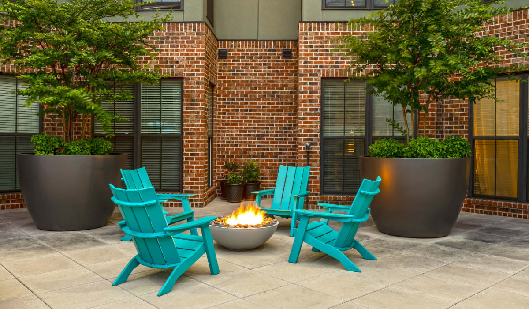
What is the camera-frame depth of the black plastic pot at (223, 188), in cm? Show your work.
Opposite edges: (223, 179), (223, 198)
True size parallel to the image plane ≈ 39.2 cm
Size in the image = 198 - 179 = 19 px
Focal length ≈ 410 px
Distance from the camera = focal length × true size / size in the image = 410 × 39.2 / 19 = 845.9 cm
